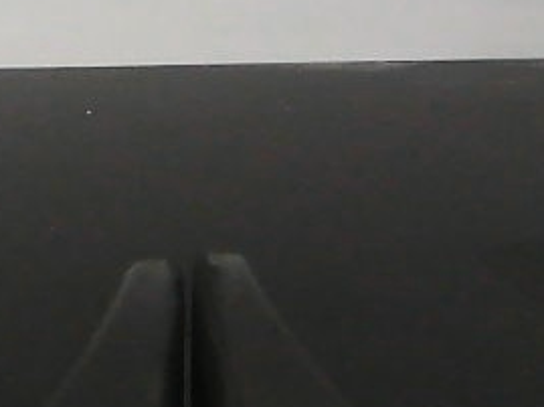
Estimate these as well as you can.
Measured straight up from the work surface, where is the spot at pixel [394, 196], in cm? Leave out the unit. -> 0.0
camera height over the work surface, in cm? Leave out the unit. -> 27.2
